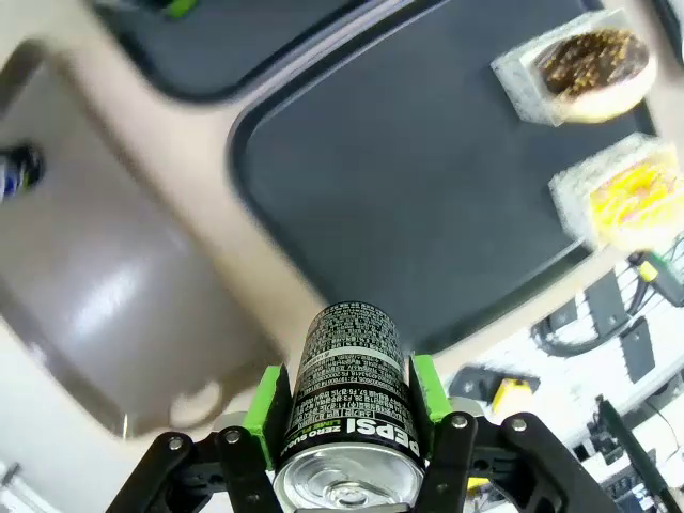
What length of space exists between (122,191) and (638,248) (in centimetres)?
40.5

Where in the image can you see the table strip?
(202, 202)

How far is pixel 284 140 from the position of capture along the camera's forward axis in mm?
274

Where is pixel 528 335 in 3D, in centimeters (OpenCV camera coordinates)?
(28.1, 11.0, 53.1)

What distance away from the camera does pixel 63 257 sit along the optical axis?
12.27 inches

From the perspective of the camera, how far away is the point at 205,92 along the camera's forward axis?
0.258 metres

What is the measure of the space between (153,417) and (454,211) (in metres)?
0.397

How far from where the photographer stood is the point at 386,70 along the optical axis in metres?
0.253

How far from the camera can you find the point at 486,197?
29.2 cm

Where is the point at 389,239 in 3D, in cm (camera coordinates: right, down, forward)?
(3.8, -1.7, 30.7)

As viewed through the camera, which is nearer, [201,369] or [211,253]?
[211,253]

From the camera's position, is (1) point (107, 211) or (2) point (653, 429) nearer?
(1) point (107, 211)

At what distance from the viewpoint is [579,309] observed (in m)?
0.509

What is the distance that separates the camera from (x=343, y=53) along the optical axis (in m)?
0.249

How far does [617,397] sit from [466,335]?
55.3 centimetres

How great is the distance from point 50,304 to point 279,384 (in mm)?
350

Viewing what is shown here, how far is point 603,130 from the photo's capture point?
0.265 metres

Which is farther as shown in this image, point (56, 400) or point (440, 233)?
point (56, 400)
